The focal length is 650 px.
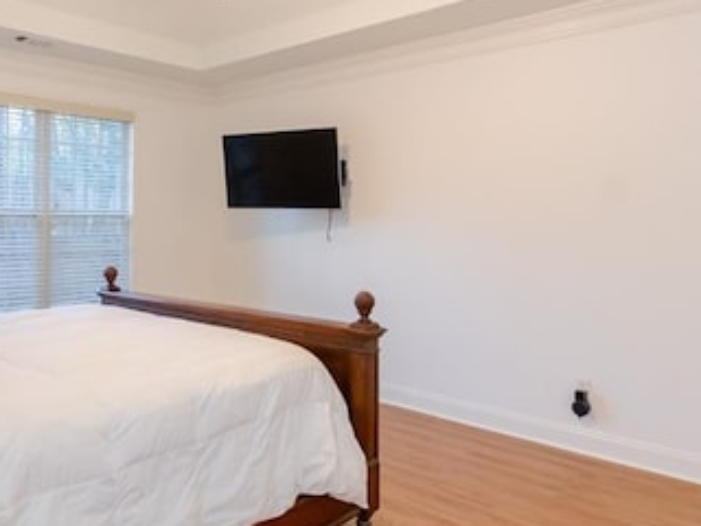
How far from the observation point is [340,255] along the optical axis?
502 cm

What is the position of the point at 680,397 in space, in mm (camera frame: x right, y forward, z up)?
(1714, 3642, -705)

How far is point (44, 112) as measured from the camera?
4.60 metres

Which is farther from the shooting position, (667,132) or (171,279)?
(171,279)

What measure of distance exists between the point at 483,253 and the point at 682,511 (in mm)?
1782

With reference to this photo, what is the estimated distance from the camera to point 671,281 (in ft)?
12.0

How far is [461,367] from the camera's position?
4431mm

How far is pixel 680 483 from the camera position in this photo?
3.55 meters

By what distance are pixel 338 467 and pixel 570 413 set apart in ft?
6.85

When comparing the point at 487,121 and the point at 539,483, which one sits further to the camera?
the point at 487,121

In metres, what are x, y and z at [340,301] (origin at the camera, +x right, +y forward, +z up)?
(-0.10, 5.05, -0.29)

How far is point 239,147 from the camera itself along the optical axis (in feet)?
17.1

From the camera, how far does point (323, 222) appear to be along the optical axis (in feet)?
16.8

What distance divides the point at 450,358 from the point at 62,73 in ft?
11.5

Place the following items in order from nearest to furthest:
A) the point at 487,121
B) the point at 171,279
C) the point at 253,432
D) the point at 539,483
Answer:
the point at 253,432
the point at 539,483
the point at 487,121
the point at 171,279

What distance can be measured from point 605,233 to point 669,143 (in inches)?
22.6

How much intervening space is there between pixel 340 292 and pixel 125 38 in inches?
97.6

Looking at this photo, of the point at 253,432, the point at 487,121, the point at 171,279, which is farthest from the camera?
the point at 171,279

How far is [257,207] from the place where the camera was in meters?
5.20

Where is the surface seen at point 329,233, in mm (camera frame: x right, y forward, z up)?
(-183, 5085, 235)

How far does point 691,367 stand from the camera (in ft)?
11.9

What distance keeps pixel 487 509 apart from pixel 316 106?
10.6 ft
